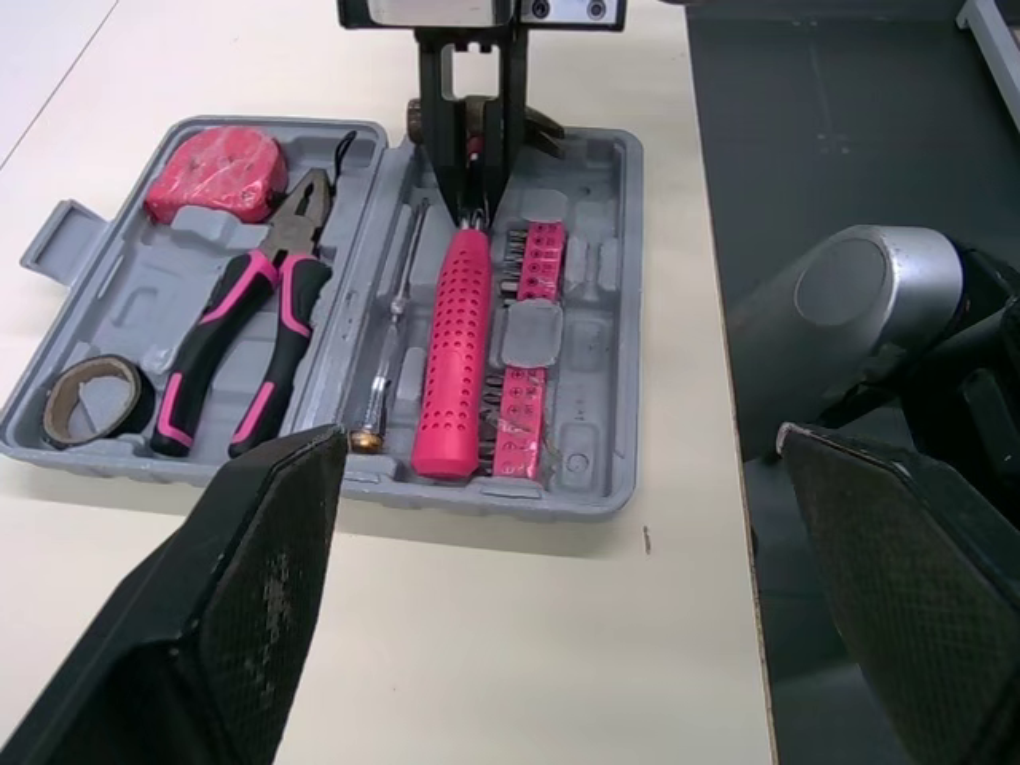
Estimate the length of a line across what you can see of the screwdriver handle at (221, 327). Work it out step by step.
Actual size ≈ 9.5 cm
Opposite edges: (156, 452), (261, 253)
Apparent size = √((261 - 156)² + (452 - 253)²) = 225 px
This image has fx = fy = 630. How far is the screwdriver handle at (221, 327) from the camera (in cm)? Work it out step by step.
Depth = focal length × actual size / apparent size = 630 × 9.5 / 225 = 26.6 cm
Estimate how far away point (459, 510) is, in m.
0.23
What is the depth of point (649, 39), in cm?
38.5
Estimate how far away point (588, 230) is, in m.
0.29
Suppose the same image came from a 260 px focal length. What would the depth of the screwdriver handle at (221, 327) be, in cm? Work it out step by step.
Depth = focal length × actual size / apparent size = 260 × 9.5 / 225 = 11.0 cm
